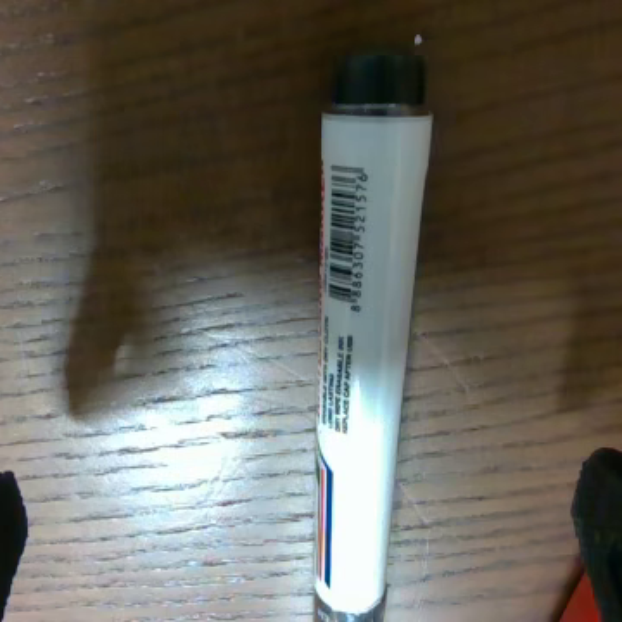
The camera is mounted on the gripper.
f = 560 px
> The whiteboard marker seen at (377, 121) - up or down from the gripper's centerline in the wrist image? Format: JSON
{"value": "up"}
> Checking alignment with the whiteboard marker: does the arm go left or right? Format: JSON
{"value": "right"}
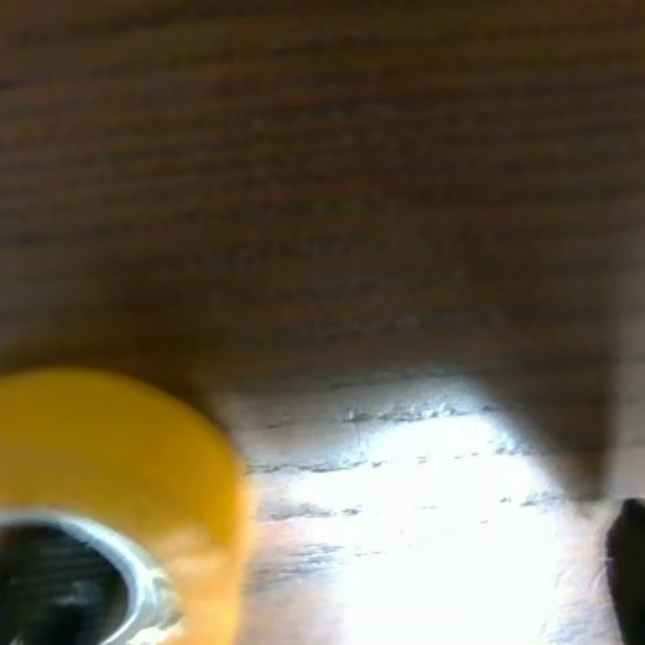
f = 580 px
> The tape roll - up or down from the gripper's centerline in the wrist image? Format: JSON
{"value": "up"}
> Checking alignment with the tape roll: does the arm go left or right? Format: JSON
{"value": "left"}
